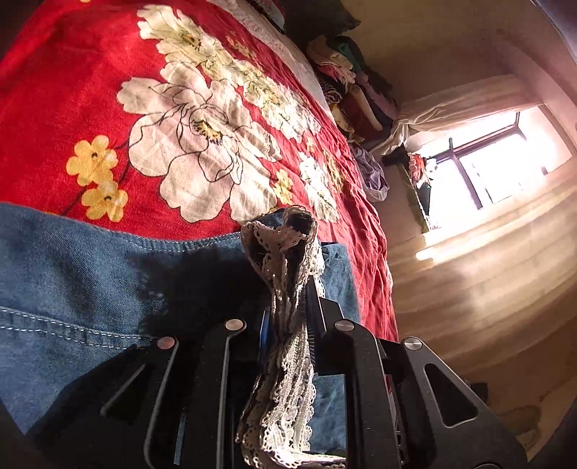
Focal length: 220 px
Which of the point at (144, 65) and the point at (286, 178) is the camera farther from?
The point at (286, 178).
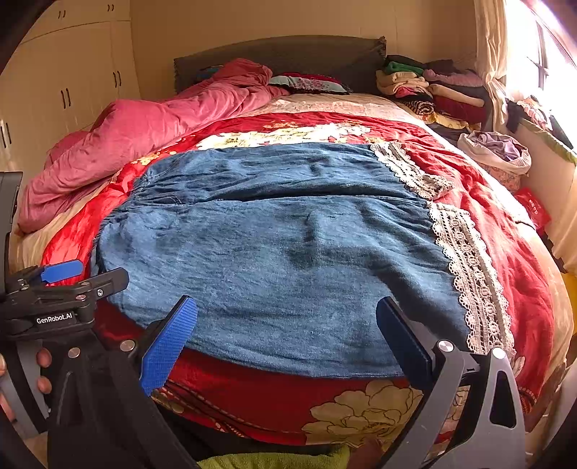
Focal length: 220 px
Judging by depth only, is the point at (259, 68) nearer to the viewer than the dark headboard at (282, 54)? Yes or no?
Yes.
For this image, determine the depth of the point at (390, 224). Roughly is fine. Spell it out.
Twenty-two centimetres.
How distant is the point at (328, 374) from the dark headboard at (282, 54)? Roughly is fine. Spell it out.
Two hundred twenty-seven centimetres.
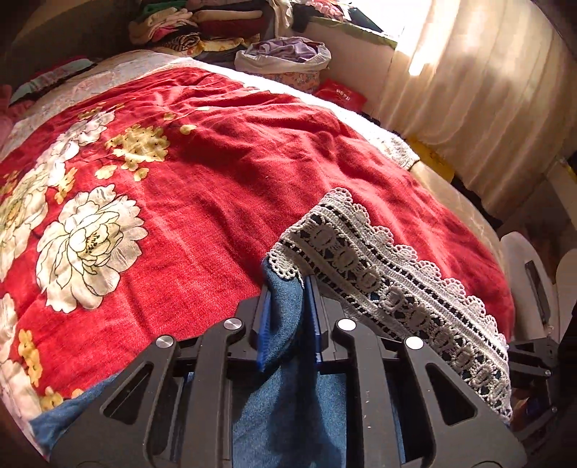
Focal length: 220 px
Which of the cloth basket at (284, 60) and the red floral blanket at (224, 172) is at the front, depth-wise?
The red floral blanket.
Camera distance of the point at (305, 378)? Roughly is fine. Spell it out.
Nine centimetres.
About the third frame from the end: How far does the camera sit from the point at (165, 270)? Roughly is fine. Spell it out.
Nine centimetres.
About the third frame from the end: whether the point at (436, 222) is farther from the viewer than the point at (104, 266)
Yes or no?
Yes.
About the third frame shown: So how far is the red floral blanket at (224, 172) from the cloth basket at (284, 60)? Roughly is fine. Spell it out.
One hundred twenty-one centimetres.
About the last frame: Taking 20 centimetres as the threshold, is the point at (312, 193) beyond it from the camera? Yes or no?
No.
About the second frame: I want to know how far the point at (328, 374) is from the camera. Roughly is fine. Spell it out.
Fourteen centimetres.
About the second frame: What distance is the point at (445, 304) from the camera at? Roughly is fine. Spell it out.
Fourteen centimetres.
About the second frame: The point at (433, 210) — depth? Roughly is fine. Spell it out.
Twenty-three centimetres.
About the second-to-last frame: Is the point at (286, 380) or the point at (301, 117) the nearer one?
The point at (286, 380).
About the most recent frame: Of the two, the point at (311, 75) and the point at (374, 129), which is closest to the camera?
The point at (374, 129).
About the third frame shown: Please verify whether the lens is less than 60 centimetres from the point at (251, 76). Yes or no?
Yes.
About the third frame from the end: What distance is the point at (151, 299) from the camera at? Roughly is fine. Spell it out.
Eight centimetres.
